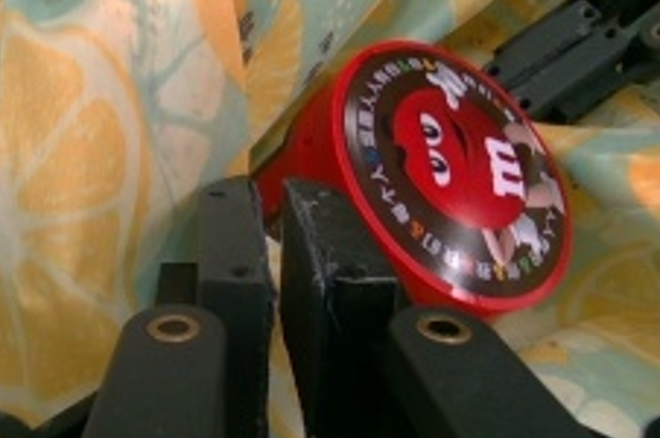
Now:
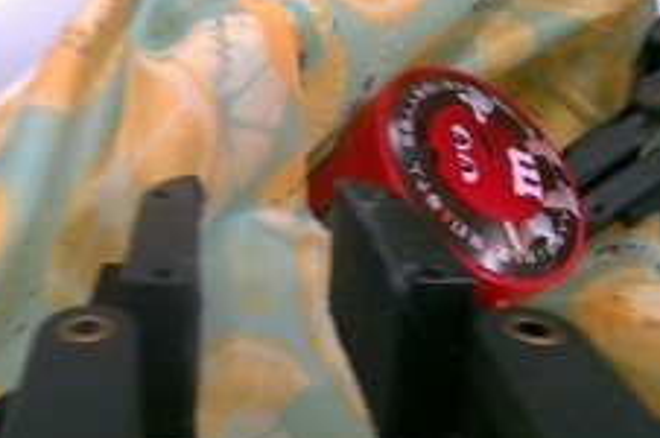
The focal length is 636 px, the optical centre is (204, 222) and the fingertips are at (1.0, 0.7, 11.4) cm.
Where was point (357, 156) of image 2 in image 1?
[308, 155]
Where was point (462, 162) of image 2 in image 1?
[433, 160]
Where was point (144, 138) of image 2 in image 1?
[35, 142]
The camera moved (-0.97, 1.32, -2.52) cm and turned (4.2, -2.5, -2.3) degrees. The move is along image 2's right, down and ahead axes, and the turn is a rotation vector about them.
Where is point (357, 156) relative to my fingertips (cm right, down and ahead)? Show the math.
Match in image 1: (308, 155)
Lens distortion: small
Without the rotation = (308, 155) rotated by (-4.2, 2.5, 2.3) degrees = (338, 206)
Shift in y = 206 - 156 = 50 px
Pixels from centre = 206 - 222 = -16 px
Depth = (focal length × move down - pixels from centre × move ahead) / shift = (636 × 1.32 - (-16) × (-2.52)) / 50 = (839.52 - 40.32) / 50 = 799.2 / 50 = 16.0 cm
Right of the camera = (x - centre x) × depth / focal length = (357 - 204) × 16.0 / 636 = 3.8 cm
Down from the camera = (y - centre y) × depth / focal length = (156 - 222) × 16.0 / 636 = -1.7 cm
Offset = (right, down, depth) - fingertips = (3.8, -1.7, 16.0) - (1.0, 0.7, 11.4) = (2.8, -2.4, 4.6) cm
Between the fingers? no
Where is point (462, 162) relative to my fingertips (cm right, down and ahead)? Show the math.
Match in image 1: (433, 160)
Lens distortion: small
Without the rotation = (433, 160) rotated by (-4.2, 2.5, 2.3) degrees = (465, 216)
Shift in y = 216 - 162 = 54 px
Pixels from centre = 216 - 222 = -6 px
Depth = (focal length × move down - pixels from centre × move ahead) / shift = (636 × 1.32 - (-6) × (-2.52)) / 54 = (839.52 - 15.12) / 54 = 824.4 / 54 = 15.3 cm
Right of the camera = (x - centre x) × depth / focal length = (462 - 204) × 15.3 / 636 = 6.2 cm
Down from the camera = (y - centre y) × depth / focal length = (162 - 222) × 15.3 / 636 = -1.4 cm
Offset = (right, down, depth) - fingertips = (6.2, -1.4, 15.3) - (1.0, 0.7, 11.4) = (5.2, -2.1, 3.9) cm
Between the fingers? no
